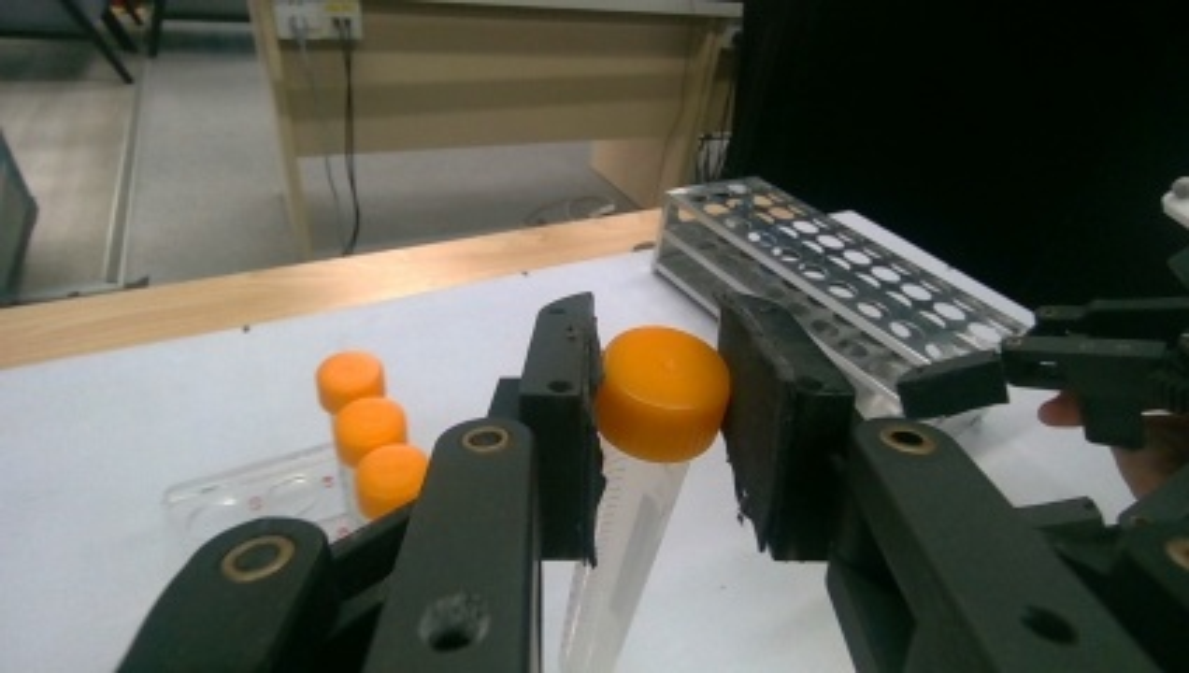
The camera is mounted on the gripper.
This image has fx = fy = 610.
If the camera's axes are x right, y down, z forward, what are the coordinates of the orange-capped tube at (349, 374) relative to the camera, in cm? (-7.9, 1.2, 19.5)
